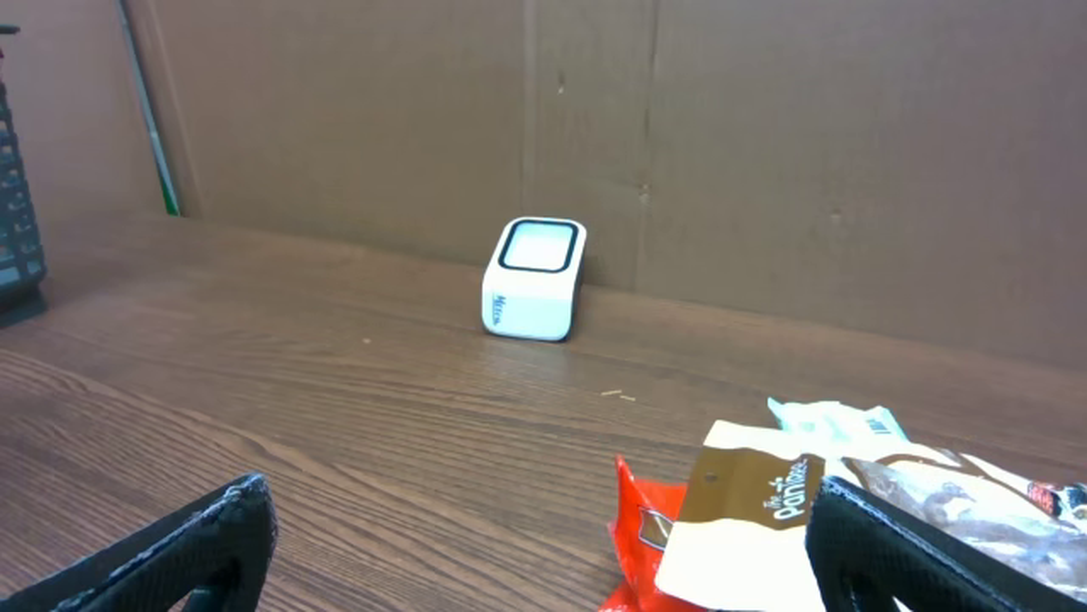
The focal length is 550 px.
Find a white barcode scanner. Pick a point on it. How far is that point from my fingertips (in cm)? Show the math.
Where the fingertips would meet: pixel (537, 506), depth: about 9.5 cm
White barcode scanner: pixel (534, 271), depth: about 53.6 cm
Forward = object depth - fingertip depth = 53.6 - 9.5 = 44.1 cm
Right of the fingertips: about -0.4 cm
Down from the fingertips: about -6.6 cm
Straight-line distance = sqrt(forward^2 + right^2 + down^2) = sqrt(44.1^2 + (-0.4)^2 + (-6.6)^2) = 44.6 cm
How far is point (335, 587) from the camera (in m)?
0.292
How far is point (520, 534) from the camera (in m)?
0.324
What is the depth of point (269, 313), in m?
0.594
